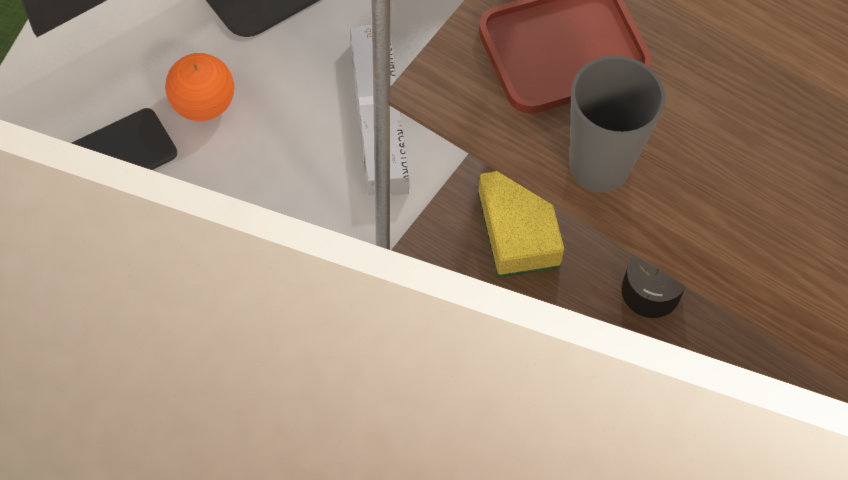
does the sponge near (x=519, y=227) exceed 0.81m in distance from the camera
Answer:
yep
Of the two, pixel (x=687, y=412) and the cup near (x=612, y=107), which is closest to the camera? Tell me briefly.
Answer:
Pixel (x=687, y=412), it seems.
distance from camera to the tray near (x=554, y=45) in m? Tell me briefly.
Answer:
Approximately 1.20m.
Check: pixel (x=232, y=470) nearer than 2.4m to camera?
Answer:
yep
